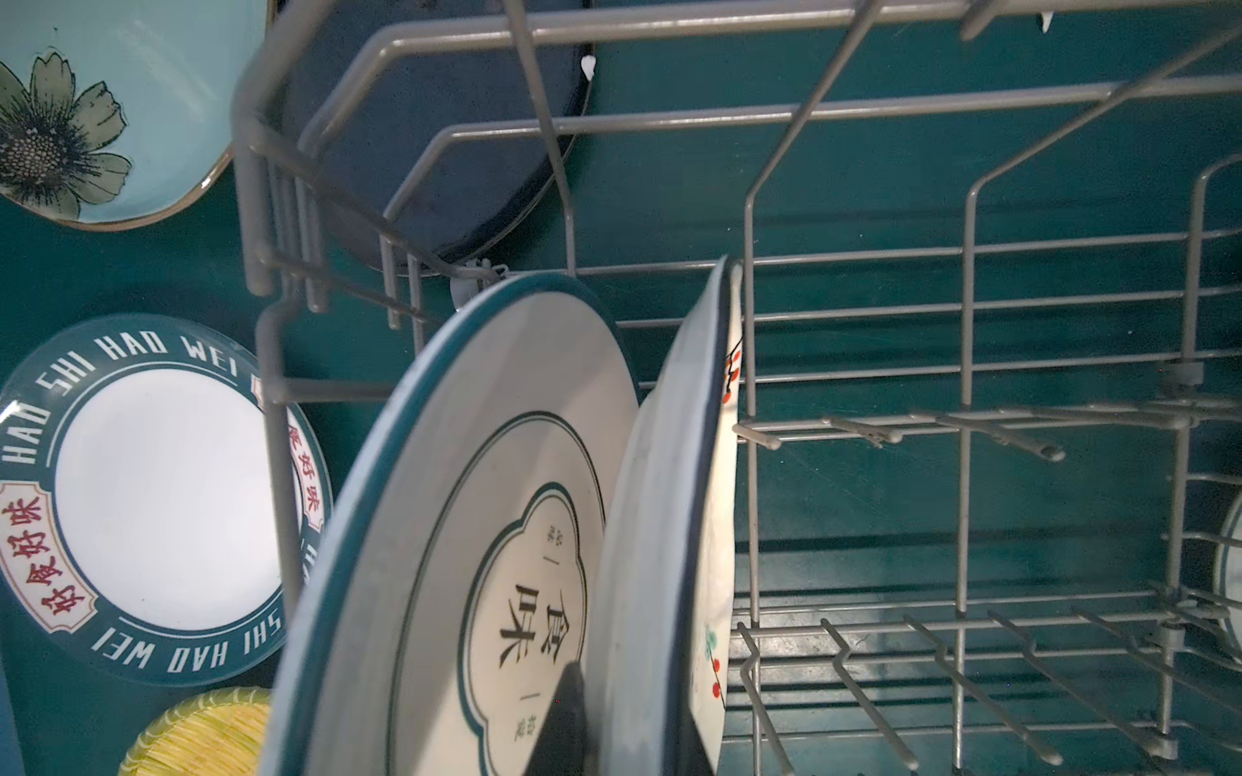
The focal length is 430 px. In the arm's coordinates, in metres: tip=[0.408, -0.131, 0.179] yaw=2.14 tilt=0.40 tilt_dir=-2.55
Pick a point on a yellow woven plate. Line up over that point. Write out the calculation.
Yellow woven plate: pixel (204, 739)
Spot straight below the gripper: (610, 507)
Offset right in the image ≈ -0.251 m
Offset up in the image ≈ -0.134 m
Image right, in the arm's axes = (cos(yaw), sin(yaw)) = (cos(2.14), sin(2.14)) = (-0.539, 0.842)
Image up, in the arm's axes = (-sin(yaw), cos(yaw)) = (-0.842, -0.539)
Move = offset right × image right + offset up × image up = -0.251 × (-0.539, 0.842) + (-0.134) × (-0.842, -0.539) = (0.248, -0.139) m
Goal = tip + move = (0.408, -0.131) + (0.248, -0.139) = (0.656, -0.270) m
Distance to move = √(0.248² + (-0.139)²) = 0.284 m
Lined up before the move (within 0.02 m)? 0.284 ≥ 0.02, so no
